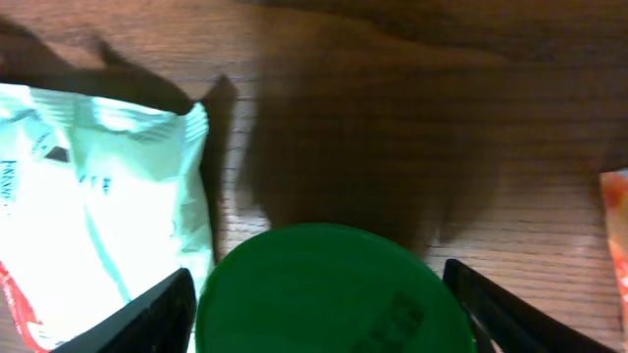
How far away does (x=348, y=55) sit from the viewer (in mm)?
83

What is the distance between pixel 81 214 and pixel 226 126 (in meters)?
0.048

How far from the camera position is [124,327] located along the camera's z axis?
0.206 feet

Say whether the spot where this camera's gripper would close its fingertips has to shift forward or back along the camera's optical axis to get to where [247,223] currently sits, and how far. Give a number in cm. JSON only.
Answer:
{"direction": "forward", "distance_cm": 1.9}

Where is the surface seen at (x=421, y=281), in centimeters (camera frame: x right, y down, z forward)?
(2.7, 2.6, 7.8)

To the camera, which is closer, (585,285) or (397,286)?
(397,286)

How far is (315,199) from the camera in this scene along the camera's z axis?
0.105 metres

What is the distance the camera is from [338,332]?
0.075 metres

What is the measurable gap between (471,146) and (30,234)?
0.132 m

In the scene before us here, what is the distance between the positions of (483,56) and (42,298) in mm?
162

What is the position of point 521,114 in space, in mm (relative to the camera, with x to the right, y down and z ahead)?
(54, -16, 82)

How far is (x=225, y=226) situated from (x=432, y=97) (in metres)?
0.082

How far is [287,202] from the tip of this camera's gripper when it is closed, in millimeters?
29

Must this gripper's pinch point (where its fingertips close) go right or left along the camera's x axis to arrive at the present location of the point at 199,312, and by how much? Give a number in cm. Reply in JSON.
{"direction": "left", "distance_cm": 2.8}

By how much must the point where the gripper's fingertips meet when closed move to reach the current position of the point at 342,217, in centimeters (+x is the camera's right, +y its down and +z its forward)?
(1.1, -2.1, 1.1)

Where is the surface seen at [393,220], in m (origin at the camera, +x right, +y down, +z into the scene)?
(0.027, 0.015, 0.103)

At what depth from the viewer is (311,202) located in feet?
0.346

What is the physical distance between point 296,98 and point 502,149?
59 mm

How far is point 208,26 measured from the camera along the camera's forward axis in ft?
0.283

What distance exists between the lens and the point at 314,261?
81 mm

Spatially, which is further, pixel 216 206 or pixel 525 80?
pixel 216 206

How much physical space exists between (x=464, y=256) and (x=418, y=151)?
4.1 centimetres

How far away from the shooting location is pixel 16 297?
5.75 inches

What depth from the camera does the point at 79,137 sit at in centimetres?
8.6

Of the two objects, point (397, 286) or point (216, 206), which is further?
point (216, 206)
